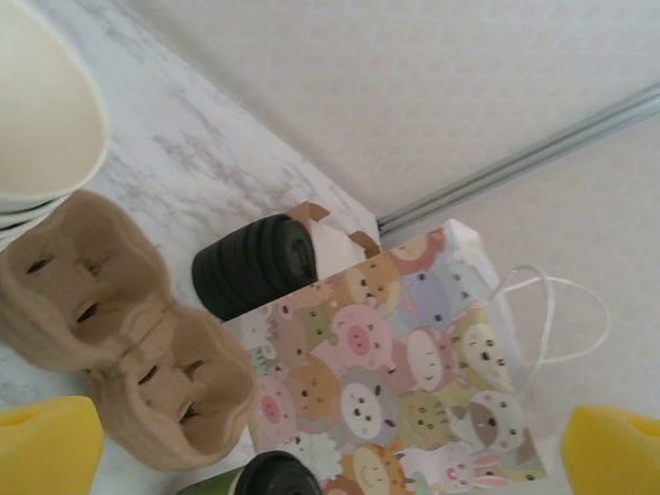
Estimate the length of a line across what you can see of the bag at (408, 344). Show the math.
Real size ~ 20.5 cm
Edge pixels: (369, 259), (473, 486)
Size in the image = sqrt((473 - 369)**2 + (486 - 259)**2) = 250 px
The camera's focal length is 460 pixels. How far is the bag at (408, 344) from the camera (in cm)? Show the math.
Distance = focal length * real size / size in the image = 460 * 20.5 / 250 = 37.7 cm
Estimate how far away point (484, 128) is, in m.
0.838
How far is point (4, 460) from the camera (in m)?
0.069
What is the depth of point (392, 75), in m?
0.714
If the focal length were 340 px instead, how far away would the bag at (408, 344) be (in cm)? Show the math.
Distance = focal length * real size / size in the image = 340 * 20.5 / 250 = 27.9 cm
